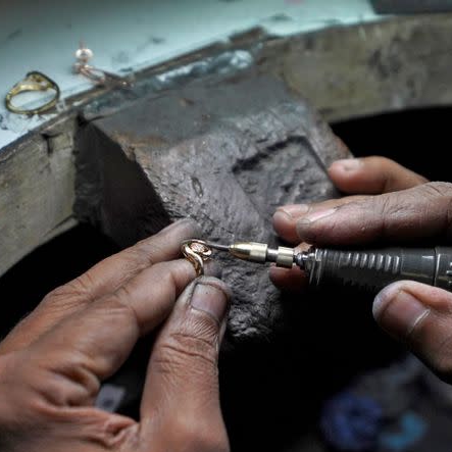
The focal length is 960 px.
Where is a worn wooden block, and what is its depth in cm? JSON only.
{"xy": [210, 173], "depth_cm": 32.5}
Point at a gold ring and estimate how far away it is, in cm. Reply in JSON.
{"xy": [33, 87], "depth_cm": 35.6}
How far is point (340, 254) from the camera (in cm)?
29.1
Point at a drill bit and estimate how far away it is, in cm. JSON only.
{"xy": [251, 252], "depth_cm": 29.0}
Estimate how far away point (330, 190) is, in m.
0.341
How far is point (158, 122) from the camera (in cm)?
33.7
